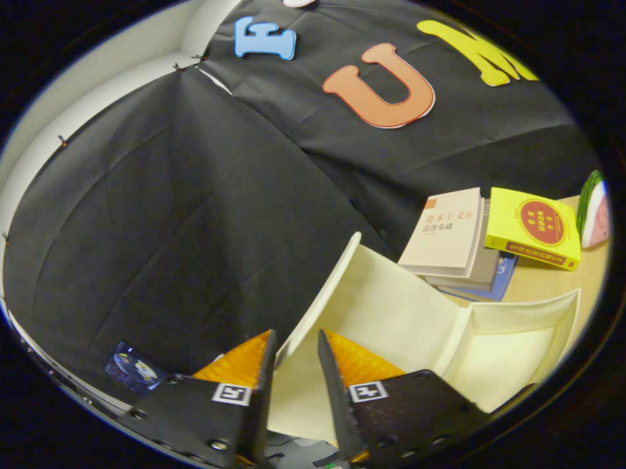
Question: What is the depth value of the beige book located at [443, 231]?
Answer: The beige book located at [443, 231] lies at roughly 43.8 centimeters from the camera.

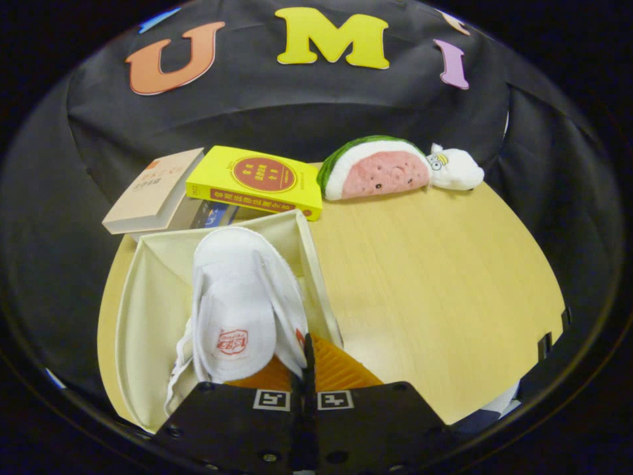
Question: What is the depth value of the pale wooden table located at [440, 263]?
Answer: The pale wooden table located at [440, 263] lies at roughly 35.7 centimeters from the camera.

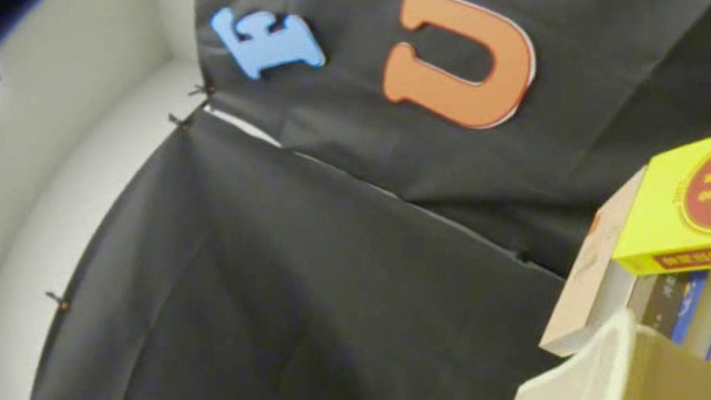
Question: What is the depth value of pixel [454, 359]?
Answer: Pixel [454, 359] lies at roughly 95.5 centimeters from the camera.

